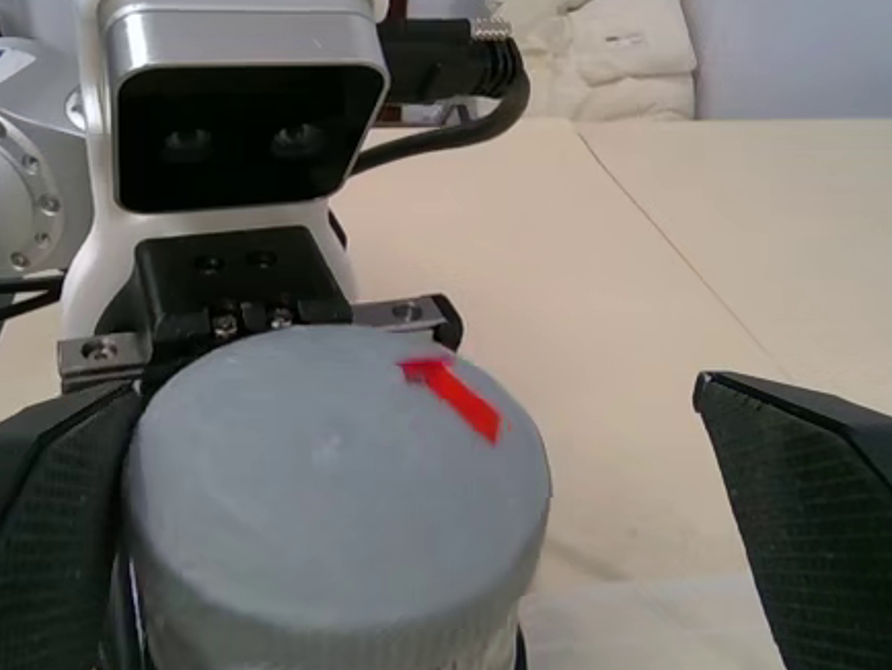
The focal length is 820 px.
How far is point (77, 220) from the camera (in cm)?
22.7
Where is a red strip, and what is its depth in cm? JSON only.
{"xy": [432, 373], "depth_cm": 10.0}
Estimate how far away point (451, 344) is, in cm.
16.5
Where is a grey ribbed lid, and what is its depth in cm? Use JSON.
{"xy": [327, 527], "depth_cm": 8.2}
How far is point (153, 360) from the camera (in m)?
0.14
